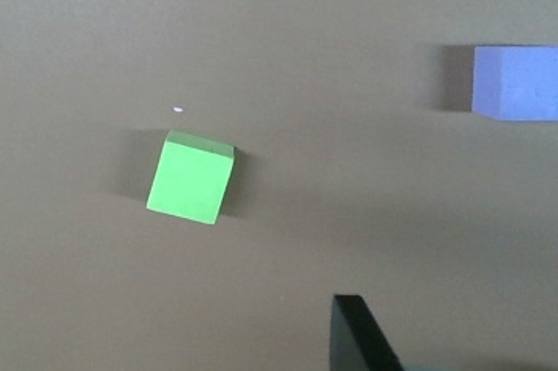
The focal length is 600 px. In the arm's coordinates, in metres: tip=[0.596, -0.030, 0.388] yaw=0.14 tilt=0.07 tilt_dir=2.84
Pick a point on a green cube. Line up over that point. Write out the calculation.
Green cube: at (197, 164)
Spot straight below the gripper: (206, 146)
Gap right in the picture ≈ -0.008 m
Gap up in the picture ≈ -0.014 m
Picture right, in the arm's axes = (cos(yaw), sin(yaw)) = (cos(0.14), sin(0.14)) = (0.990, 0.140)
Picture up, in the arm's axes = (-sin(yaw), cos(yaw)) = (-0.140, 0.990)
Move = gap right × picture right + gap up × picture up = -0.008 × (0.990, 0.140) + (-0.014) × (-0.140, 0.990) = (-0.006, -0.015) m
Target = tip + move = (0.596, -0.030) + (-0.006, -0.015) = (0.590, -0.045) m
Length of the move = √((-0.006)² + (-0.015)²) = 0.016 m
Lined up before moving (within 0.02 m)? 0.016 < 0.02, so yes
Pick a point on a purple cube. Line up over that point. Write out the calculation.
Purple cube: at (523, 84)
Spot straight below the gripper: (206, 146)
Gap right in the picture ≈ 0.255 m
Gap up in the picture ≈ 0.049 m
Picture right, in the arm's axes = (cos(yaw), sin(yaw)) = (cos(0.14), sin(0.14)) = (0.990, 0.140)
Picture up, in the arm's axes = (-sin(yaw), cos(yaw)) = (-0.140, 0.990)
Move = gap right × picture right + gap up × picture up = 0.255 × (0.990, 0.140) + 0.049 × (-0.140, 0.990) = (0.246, 0.084) m
Target = tip + move = (0.596, -0.030) + (0.246, 0.084) = (0.842, 0.054) m
Length of the move = √(0.246² + 0.084²) = 0.260 m
Lined up before moving (within 0.02 m)? 0.260 ≥ 0.02, so no
